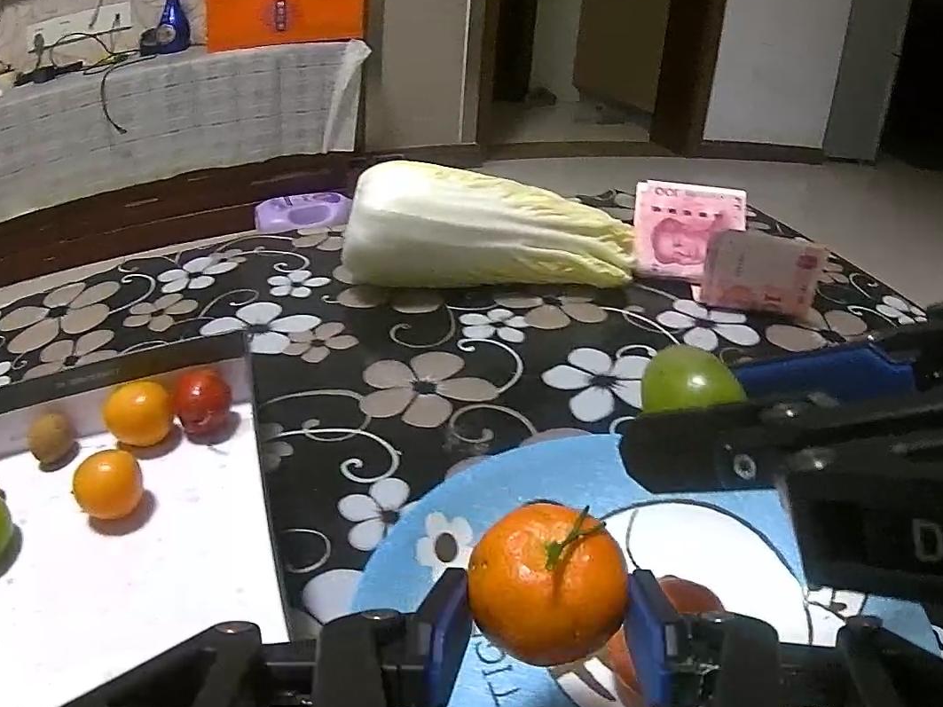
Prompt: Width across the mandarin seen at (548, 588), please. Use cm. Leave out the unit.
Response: 3.6

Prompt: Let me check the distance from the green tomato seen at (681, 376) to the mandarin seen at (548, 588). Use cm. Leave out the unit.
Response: 5.9

